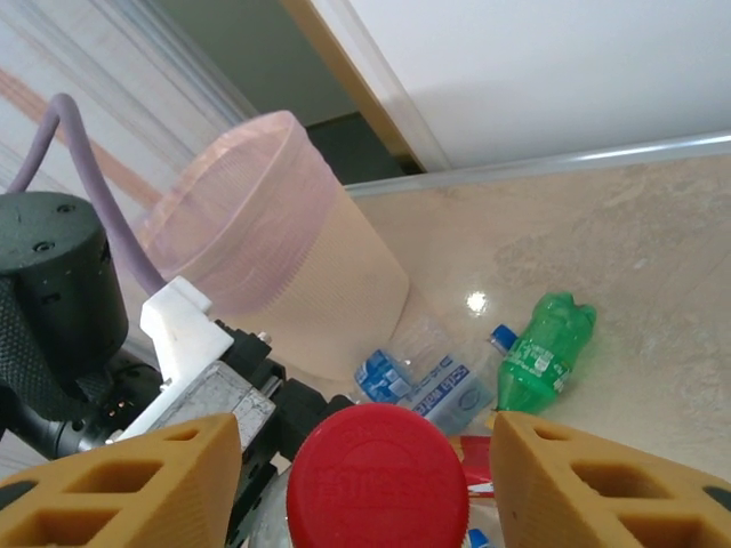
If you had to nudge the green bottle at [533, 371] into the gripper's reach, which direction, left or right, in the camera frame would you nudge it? left
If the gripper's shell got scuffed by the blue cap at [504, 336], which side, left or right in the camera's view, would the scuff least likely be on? left
